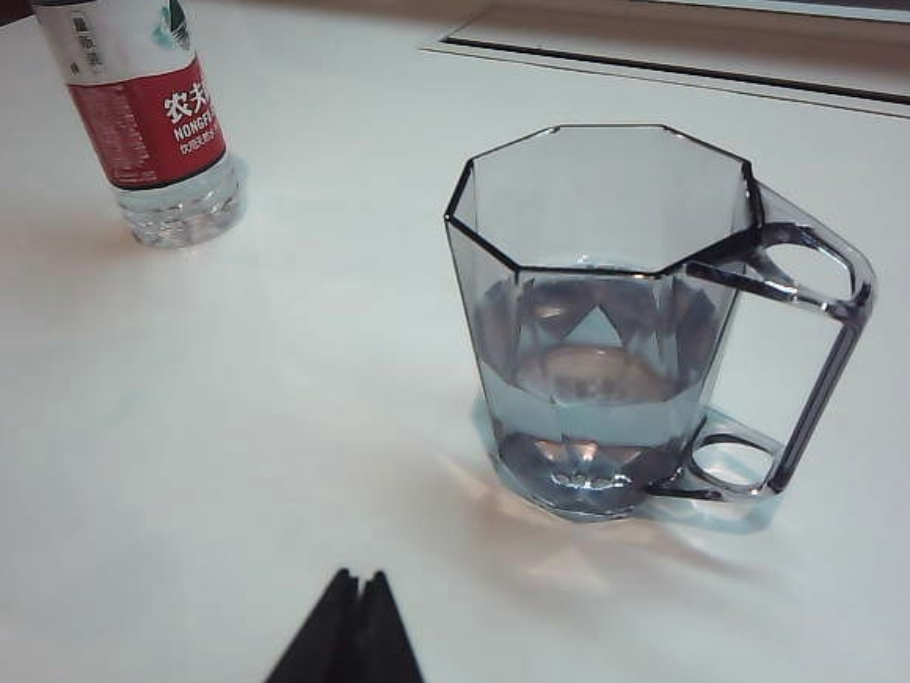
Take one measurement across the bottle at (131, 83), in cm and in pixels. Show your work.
Physical size ≈ 6.0 cm
Edges: (77, 108), (195, 56)
Size in pixels = √((195 - 77)² + (108 - 56)²) = 129 px
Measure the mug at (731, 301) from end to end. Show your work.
Physical size ≈ 9.8 cm
Edges: (471, 337), (872, 283)
Size in pixels = √((872 - 471)² + (337 - 283)²) = 405 px
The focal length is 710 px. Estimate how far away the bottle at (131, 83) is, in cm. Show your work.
Depth = focal length × physical size / size in pixels = 710 × 6.0 / 129 = 33.0 cm
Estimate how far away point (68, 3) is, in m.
0.305
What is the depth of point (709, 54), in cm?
51.0
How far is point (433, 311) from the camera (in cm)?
32.0
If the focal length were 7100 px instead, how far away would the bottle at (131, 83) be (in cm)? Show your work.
Depth = focal length × physical size / size in pixels = 7100 × 6.0 / 129 = 330.2 cm
